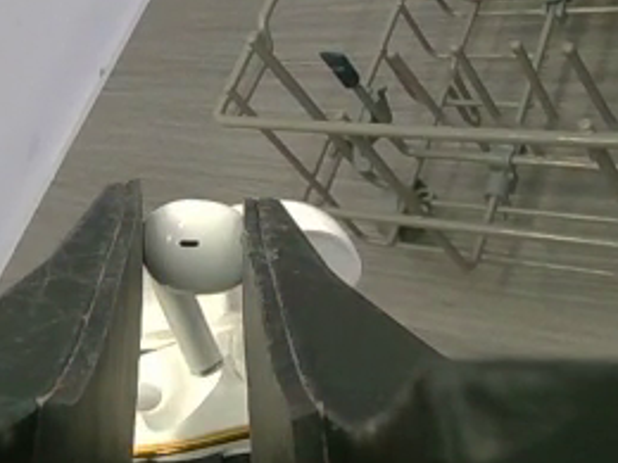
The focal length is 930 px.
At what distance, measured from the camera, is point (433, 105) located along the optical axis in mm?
507

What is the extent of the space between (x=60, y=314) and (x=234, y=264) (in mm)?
50

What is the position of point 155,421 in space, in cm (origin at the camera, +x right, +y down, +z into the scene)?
(-2.9, 3.5, 17.8)

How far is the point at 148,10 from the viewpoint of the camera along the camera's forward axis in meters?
0.718

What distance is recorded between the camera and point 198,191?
59.0cm

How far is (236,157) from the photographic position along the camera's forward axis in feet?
1.926

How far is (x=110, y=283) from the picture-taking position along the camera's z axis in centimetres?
10.5

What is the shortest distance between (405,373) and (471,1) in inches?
19.19

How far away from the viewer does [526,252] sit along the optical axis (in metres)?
0.459

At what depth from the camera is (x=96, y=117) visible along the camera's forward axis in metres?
0.684

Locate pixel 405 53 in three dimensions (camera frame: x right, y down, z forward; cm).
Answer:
(5.7, -10.8, 56.0)

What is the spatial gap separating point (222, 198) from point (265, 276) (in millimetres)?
469

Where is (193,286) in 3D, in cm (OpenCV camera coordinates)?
(-1.8, 0.8, 14.4)

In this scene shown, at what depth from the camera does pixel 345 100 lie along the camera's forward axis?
0.564 meters

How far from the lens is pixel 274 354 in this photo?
87 millimetres

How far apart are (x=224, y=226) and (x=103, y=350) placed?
0.054 metres
